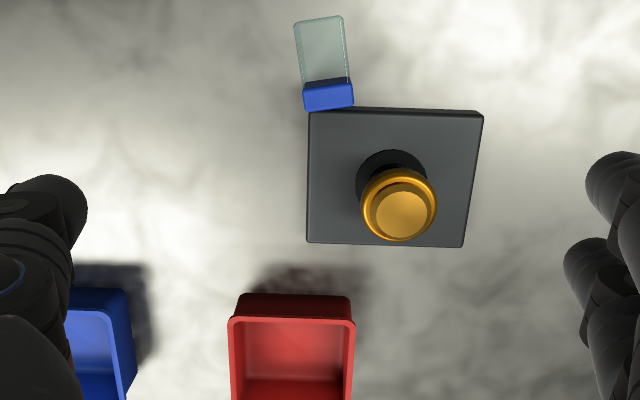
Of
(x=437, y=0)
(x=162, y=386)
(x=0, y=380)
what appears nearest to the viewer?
(x=0, y=380)

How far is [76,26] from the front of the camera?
1.201 ft

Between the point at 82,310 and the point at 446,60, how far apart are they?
0.379 m

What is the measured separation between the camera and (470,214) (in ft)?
1.387

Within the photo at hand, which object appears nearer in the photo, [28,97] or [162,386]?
[28,97]

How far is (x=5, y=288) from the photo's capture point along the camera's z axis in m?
0.086

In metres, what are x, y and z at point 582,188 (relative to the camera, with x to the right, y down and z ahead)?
(0.231, -0.010, 0.412)

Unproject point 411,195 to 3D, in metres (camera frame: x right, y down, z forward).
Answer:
(0.064, -0.003, 0.325)

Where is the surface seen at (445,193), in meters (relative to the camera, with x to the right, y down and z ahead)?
(0.105, -0.005, 0.392)

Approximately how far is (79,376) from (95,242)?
15.9 cm

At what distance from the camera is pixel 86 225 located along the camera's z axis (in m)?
0.433

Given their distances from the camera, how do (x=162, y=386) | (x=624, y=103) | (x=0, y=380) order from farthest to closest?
1. (x=162, y=386)
2. (x=624, y=103)
3. (x=0, y=380)

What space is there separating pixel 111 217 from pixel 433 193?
290 millimetres

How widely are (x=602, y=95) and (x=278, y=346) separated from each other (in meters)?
0.374

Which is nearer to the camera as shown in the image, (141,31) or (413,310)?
(141,31)

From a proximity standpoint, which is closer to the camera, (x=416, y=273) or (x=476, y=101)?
(x=476, y=101)

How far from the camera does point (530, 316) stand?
0.464 metres

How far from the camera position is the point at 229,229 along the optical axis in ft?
1.419

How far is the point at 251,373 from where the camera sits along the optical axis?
0.494 meters

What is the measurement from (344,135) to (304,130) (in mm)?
40

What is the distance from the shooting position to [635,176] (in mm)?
120

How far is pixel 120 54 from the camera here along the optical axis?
374 millimetres

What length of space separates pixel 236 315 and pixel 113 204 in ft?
0.494
